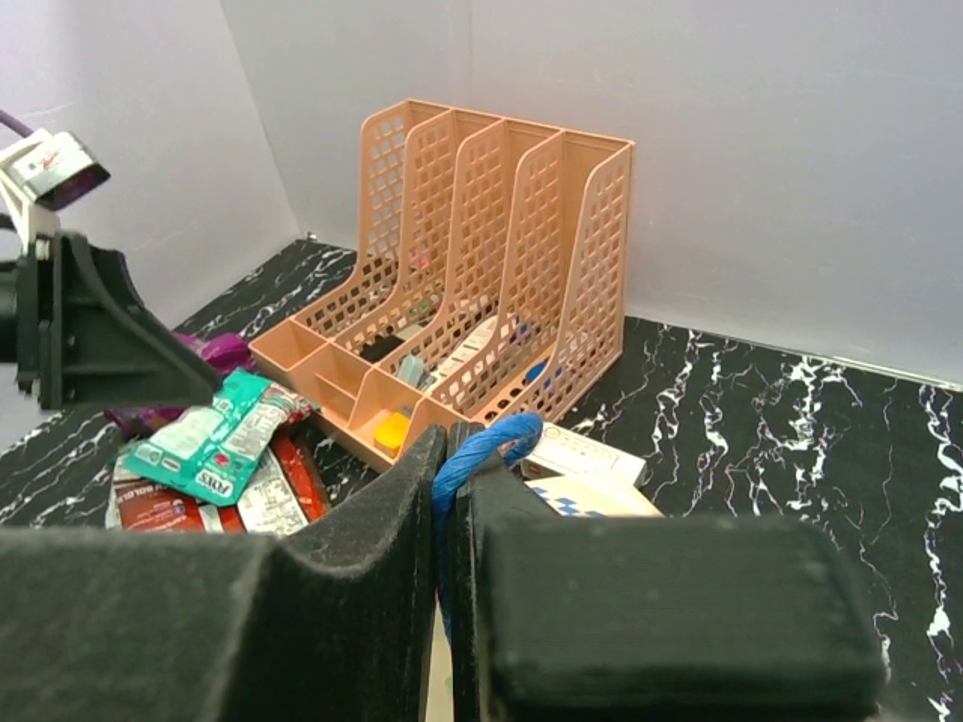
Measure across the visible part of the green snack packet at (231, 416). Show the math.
Real size: about 14.4 cm
Opposite edges: (172, 486), (264, 379)
Size in the image = sqrt((264 - 172)^2 + (486 - 379)^2) = 141 px
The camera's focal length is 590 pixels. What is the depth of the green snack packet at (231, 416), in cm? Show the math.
Distance = focal length * real size / size in the image = 590 * 14.4 / 141 = 60.3 cm
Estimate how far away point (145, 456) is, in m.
0.590
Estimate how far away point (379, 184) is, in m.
0.755
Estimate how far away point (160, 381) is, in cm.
34.6
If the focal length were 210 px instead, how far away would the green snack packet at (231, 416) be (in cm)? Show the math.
Distance = focal length * real size / size in the image = 210 * 14.4 / 141 = 21.4 cm
